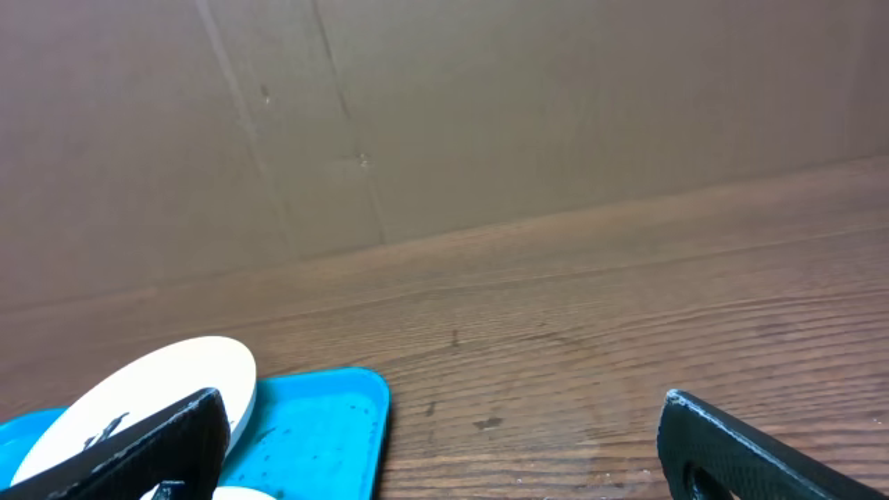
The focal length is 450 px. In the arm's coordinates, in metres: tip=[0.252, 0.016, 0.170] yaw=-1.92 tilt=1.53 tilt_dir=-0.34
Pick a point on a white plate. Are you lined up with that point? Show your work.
White plate: at (209, 361)
Where the gripper would land if lowered straight down: below the image
Error right in the image ≈ -0.259 m
Error up in the image ≈ 0.257 m
Image right, in the arm's axes = (cos(yaw), sin(yaw)) = (cos(-1.92), sin(-1.92)) = (-0.342, -0.940)
Image up, in the arm's axes = (-sin(yaw), cos(yaw)) = (0.940, -0.342)
Move = error right × image right + error up × image up = -0.259 × (-0.342, -0.940) + 0.257 × (0.940, -0.342) = (0.330, 0.156) m
New position = tip + move = (0.252, 0.016) + (0.330, 0.156) = (0.582, 0.172) m
Distance to move = √(0.330² + 0.156²) = 0.365 m
Lined up (within 0.02 m)? 0.365 ≥ 0.02, so no
